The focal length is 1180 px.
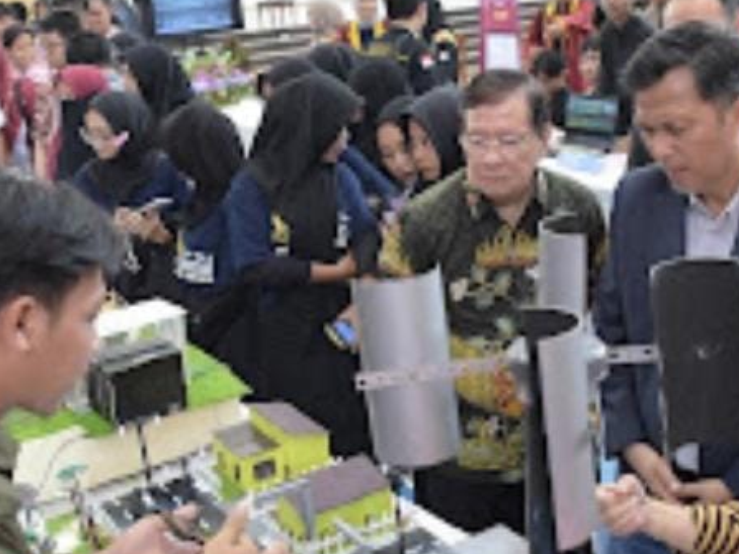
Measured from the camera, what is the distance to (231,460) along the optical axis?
6.82 ft

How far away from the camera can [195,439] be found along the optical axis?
7.58ft

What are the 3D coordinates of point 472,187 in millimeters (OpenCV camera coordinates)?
(213, -184, 2416)

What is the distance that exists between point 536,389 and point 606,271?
42.7 inches

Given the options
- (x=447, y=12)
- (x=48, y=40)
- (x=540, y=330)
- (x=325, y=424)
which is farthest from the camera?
(x=447, y=12)

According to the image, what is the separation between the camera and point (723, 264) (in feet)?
4.49

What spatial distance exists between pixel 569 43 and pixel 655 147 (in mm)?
5748

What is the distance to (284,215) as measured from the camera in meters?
3.30

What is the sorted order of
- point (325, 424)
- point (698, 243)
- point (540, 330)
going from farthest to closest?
point (325, 424)
point (698, 243)
point (540, 330)

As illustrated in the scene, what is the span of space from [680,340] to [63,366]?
719 mm

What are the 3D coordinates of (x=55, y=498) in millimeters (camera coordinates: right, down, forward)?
(-577, 409, 2194)

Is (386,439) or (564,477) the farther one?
(386,439)

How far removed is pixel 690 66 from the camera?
204cm

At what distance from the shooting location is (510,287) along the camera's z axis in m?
2.38

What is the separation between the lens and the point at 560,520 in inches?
54.9

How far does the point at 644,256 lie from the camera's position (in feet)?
7.38

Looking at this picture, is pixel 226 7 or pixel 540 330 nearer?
pixel 540 330

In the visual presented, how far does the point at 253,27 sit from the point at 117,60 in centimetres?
810

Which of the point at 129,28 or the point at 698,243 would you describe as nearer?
the point at 698,243

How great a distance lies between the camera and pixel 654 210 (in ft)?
7.35

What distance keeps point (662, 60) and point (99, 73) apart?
12.4ft

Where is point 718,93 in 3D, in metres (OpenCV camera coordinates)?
(0.61, -0.32, 2.05)

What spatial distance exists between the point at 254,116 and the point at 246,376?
397 centimetres
